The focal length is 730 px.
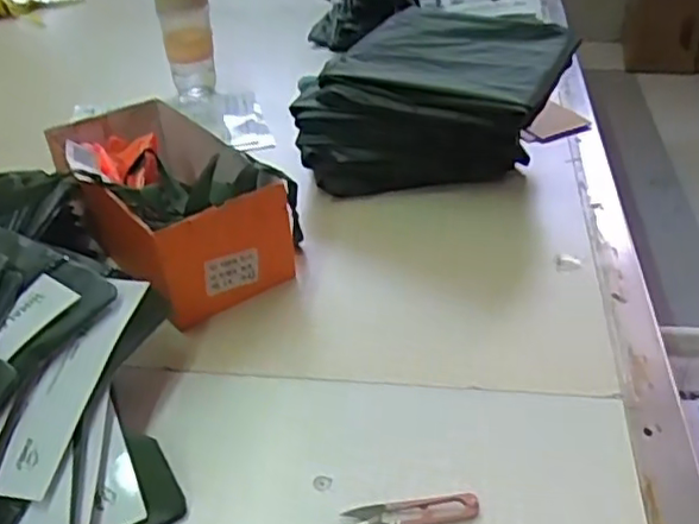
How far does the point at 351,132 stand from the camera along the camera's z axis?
0.905m

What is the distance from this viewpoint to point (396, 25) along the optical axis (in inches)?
38.31

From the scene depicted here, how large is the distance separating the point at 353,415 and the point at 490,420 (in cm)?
11.7

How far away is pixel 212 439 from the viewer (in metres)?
0.602

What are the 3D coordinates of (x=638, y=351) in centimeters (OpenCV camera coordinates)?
(27.9, 8.6, 69.0)

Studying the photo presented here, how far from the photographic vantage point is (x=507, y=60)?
0.905 meters

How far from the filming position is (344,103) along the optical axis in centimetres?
91.0

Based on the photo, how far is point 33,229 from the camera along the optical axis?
2.477 feet

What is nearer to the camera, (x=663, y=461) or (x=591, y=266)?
(x=663, y=461)

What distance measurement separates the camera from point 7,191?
772 mm

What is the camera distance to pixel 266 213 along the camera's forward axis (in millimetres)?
729

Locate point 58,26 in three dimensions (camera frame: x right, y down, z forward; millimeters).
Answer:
(-615, -498, 1577)

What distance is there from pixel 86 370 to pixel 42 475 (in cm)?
9.5

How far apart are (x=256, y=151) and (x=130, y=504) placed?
0.635 metres

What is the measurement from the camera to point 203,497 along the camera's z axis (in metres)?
0.557

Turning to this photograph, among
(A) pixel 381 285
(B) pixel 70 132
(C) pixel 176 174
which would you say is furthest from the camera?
(C) pixel 176 174

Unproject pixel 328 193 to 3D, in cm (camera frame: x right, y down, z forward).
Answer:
(-2.6, -8.8, 93.7)

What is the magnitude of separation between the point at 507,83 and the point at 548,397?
0.411 meters

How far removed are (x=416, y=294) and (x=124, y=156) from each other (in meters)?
0.378

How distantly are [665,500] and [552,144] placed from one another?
2.095ft

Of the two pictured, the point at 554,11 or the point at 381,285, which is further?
the point at 554,11

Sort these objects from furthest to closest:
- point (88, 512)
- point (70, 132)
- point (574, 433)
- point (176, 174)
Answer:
1. point (176, 174)
2. point (70, 132)
3. point (574, 433)
4. point (88, 512)

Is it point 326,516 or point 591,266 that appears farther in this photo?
point 591,266
